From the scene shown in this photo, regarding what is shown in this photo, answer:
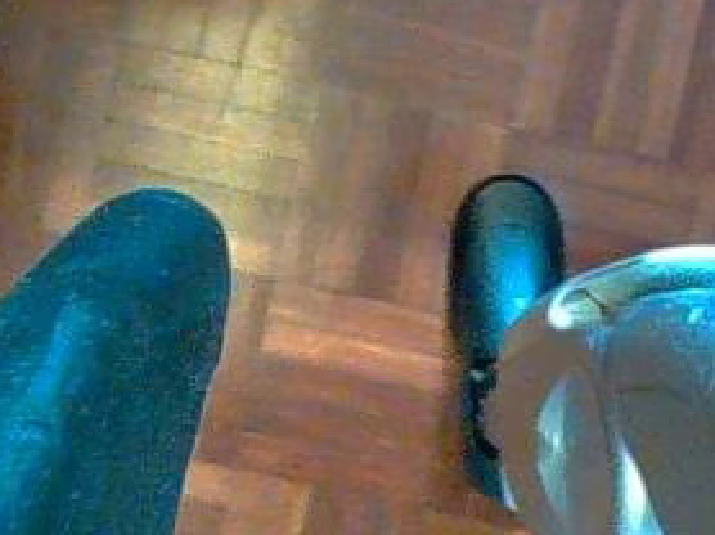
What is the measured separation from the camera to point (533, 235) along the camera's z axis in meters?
0.622

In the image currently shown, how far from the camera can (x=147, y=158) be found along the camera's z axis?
66.3 cm

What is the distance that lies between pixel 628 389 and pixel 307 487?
1.480 feet

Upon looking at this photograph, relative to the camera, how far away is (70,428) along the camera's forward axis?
0.217 feet

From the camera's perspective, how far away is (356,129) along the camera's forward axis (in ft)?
2.129

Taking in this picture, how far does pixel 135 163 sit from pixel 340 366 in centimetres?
18.1

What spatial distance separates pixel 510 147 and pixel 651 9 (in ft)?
0.415

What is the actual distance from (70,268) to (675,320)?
0.573 feet

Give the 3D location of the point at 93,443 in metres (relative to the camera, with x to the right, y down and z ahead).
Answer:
(-0.016, 0.011, 0.068)

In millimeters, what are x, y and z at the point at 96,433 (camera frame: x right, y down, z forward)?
(-16, 10, 68)

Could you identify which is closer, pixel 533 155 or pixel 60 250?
pixel 60 250

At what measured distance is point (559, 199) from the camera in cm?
64.3

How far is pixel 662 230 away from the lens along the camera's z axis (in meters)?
0.640

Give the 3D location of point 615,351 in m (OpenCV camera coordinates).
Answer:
(0.071, 0.023, 0.274)

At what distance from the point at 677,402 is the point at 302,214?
18.08 inches

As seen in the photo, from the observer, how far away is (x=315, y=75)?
64.8 cm

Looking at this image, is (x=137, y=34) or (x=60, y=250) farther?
(x=137, y=34)

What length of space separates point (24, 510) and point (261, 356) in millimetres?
612

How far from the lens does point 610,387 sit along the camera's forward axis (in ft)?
0.942

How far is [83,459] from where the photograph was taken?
6.6 cm
